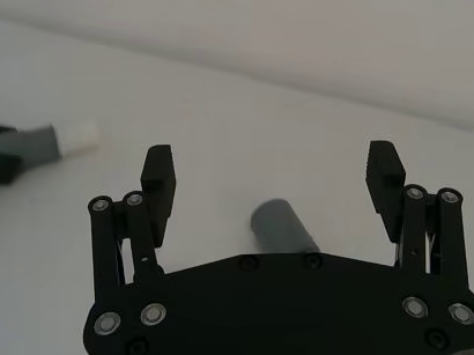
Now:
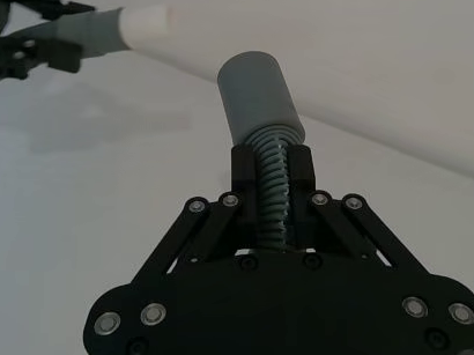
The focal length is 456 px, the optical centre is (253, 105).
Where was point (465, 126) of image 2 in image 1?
[330, 48]
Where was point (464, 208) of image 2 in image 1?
[335, 124]
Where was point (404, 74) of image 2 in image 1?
[269, 2]
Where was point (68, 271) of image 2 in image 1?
out of view
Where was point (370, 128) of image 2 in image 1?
[243, 65]
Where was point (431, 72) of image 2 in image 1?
out of view
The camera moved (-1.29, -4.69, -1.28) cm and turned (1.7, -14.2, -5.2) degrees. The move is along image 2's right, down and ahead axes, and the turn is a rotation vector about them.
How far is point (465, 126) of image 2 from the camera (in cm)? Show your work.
In image 1: (330, 48)
Lens distortion: small
With the camera's turn undone = (330, 48) rotated by (-1.7, 14.2, 5.2) degrees = (458, 71)
Parallax in y = 71 − 126 = -55 px
Pixels from centre = 71 − 105 = -34 px
Depth = (focal length × move down − pixels from centre × move ahead) / parallax = (456 × (-4.69) − (-34) × (-1.28)) / (-55) = (-2138.64 − 43.52) / (-55) = -2182.16 / (-55) = 39.7 cm
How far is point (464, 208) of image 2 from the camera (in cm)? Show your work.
In image 1: (335, 124)
Lens distortion: small
With the camera's turn undone = (335, 124) rotated by (-1.7, 14.2, 5.2) degrees = (457, 153)
Parallax in y = 153 − 208 = -55 px
Pixels from centre = 153 − 105 = 48 px
Depth = (focal length × move down − pixels from centre × move ahead) / parallax = (456 × (-4.69) − 48 × (-1.28)) / (-55) = (-2138.64 − (-61.44)) / (-55) = -2077.2 / (-55) = 37.8 cm
